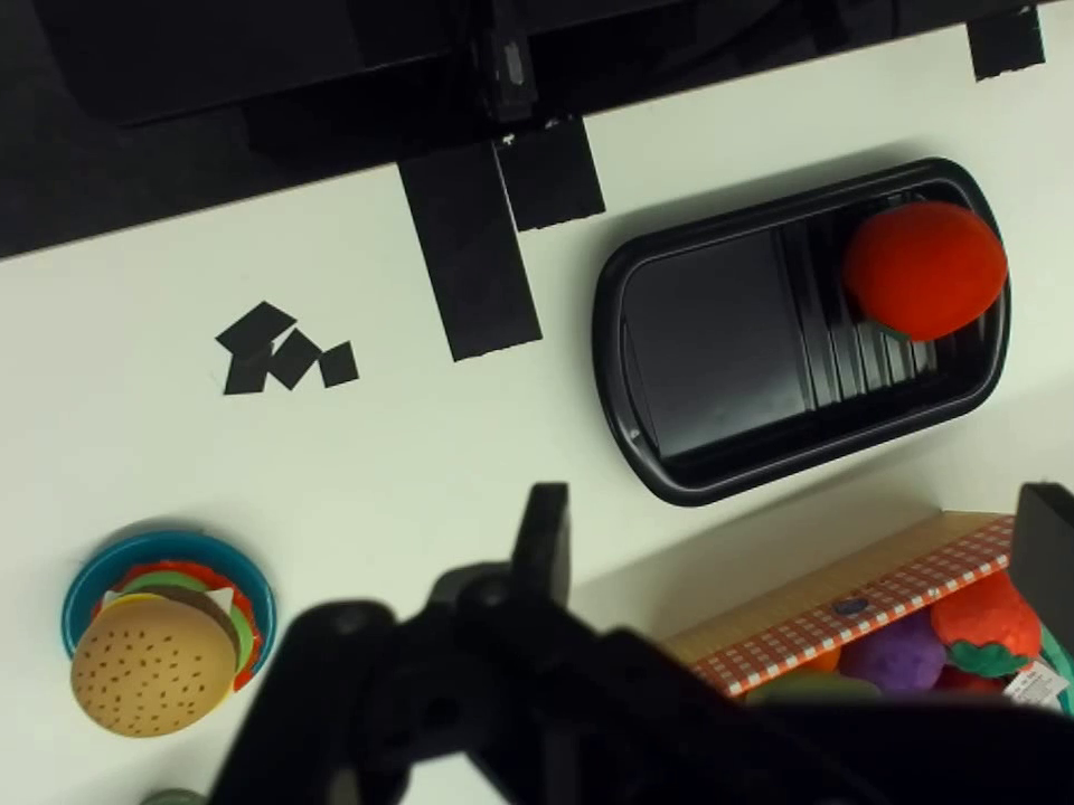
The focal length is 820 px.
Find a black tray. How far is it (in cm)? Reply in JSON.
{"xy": [716, 346], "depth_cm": 48.1}
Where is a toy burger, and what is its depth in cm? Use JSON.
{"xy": [152, 666], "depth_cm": 37.6}
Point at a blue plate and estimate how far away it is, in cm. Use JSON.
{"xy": [92, 576], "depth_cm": 41.9}
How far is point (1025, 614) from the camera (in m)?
0.429
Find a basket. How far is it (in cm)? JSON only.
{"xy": [910, 585], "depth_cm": 45.5}
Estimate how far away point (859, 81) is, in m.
0.475
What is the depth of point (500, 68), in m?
0.378
